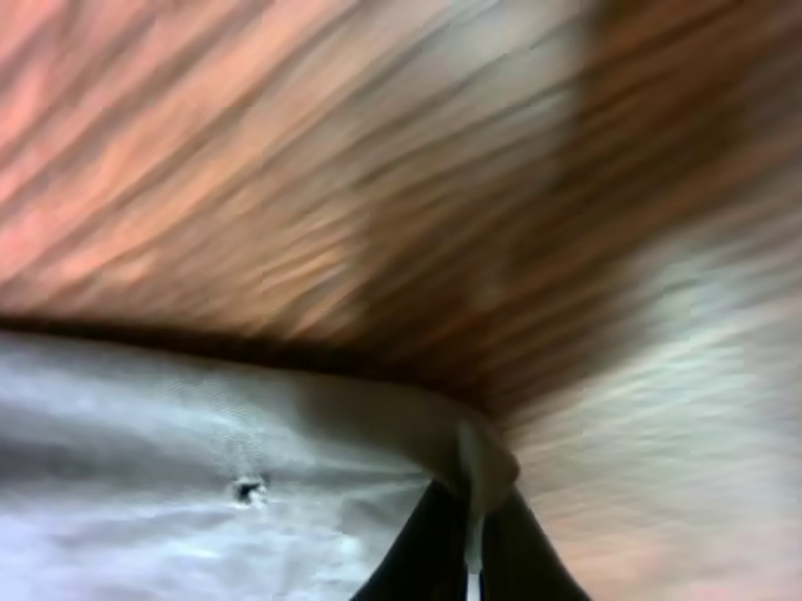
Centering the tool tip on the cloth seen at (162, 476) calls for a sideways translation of 6cm to the left.
